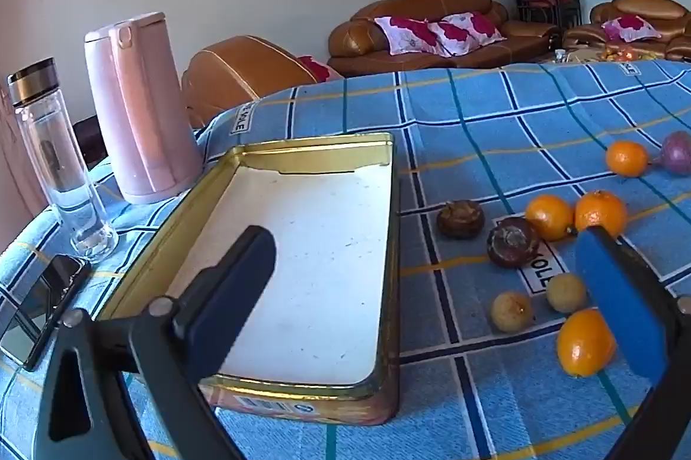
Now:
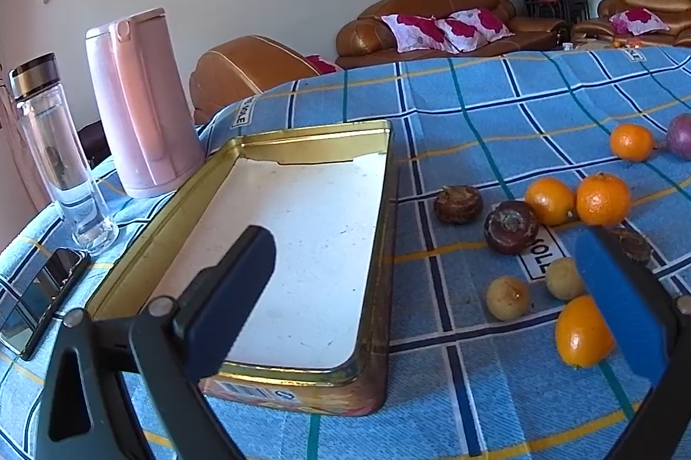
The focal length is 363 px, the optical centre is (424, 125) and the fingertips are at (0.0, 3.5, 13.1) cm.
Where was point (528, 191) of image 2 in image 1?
[529, 207]
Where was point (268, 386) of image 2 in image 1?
[289, 401]
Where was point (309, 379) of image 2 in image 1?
[331, 394]
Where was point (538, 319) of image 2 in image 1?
[540, 331]
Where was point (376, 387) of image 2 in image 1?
[391, 398]
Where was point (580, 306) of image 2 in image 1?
[581, 319]
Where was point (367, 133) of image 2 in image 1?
[369, 145]
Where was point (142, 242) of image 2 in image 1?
[148, 254]
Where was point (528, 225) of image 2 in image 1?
[529, 241]
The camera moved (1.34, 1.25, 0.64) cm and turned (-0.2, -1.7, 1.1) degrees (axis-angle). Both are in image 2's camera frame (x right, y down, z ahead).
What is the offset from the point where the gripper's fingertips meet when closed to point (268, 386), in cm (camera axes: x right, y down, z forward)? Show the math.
Match in image 1: (289, 401)
Lens distortion: too large to triangulate
Depth ≈ 12.3 cm
Right of the camera ≈ -7.1 cm
Down from the camera ≈ 12.0 cm
From the fingertips = (right, down, depth) - fingertips = (-7.1, 12.0, 12.3) - (0.0, 3.5, 13.1) = (-7.1, 8.5, -0.8) cm
Would the fingertips close on that exact spot? no
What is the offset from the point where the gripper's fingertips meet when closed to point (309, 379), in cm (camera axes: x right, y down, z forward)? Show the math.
Match in image 1: (331, 394)
Lens distortion: too large to triangulate
Depth ≈ 11.9 cm
Right of the camera ≈ -4.8 cm
Down from the camera ≈ 10.6 cm
From the fingertips = (right, down, depth) - fingertips = (-4.8, 10.6, 11.9) - (0.0, 3.5, 13.1) = (-4.8, 7.1, -1.2) cm
Would the fingertips close on that exact spot? no
